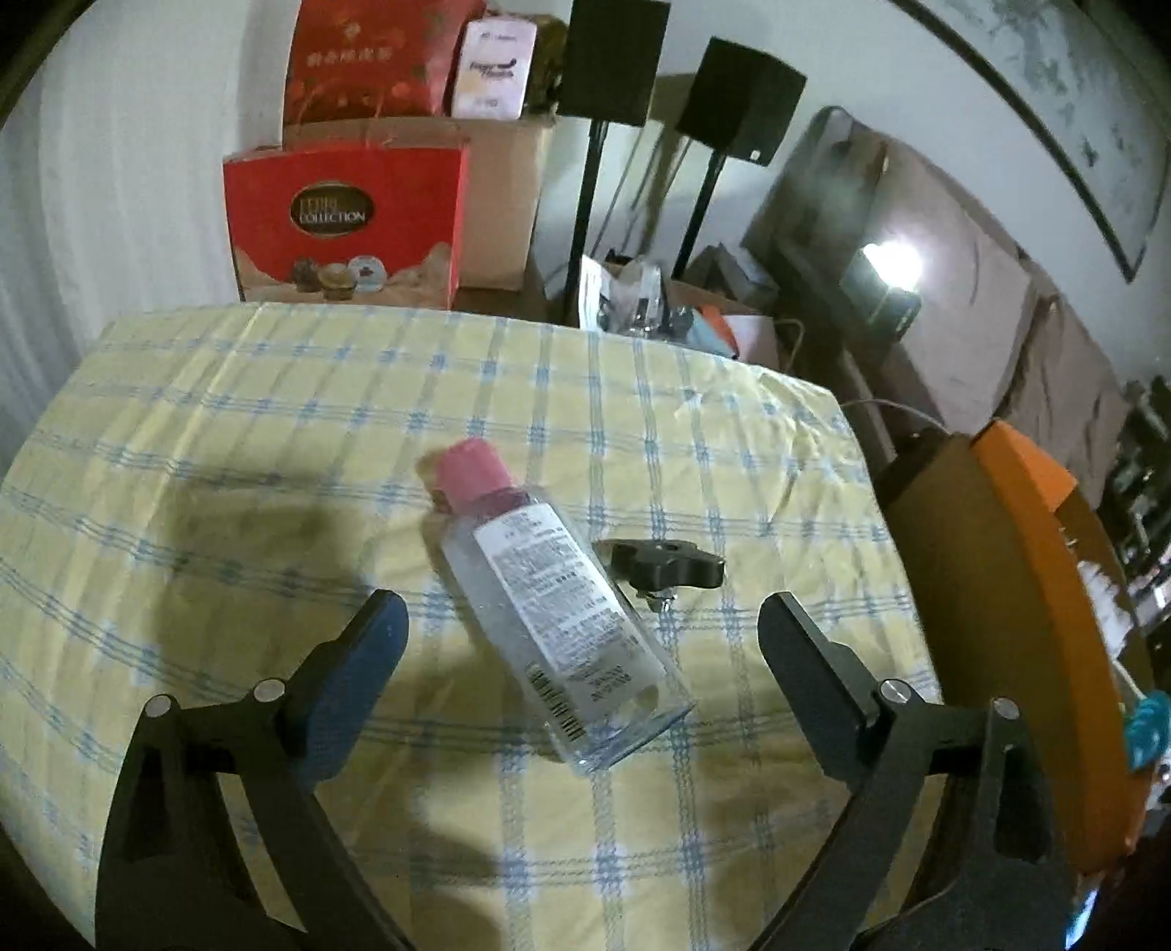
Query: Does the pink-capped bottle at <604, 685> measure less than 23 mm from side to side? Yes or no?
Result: no
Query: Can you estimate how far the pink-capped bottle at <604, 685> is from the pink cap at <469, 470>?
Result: I get 9.0 cm.
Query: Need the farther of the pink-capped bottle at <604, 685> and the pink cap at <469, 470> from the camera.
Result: The pink cap is further.
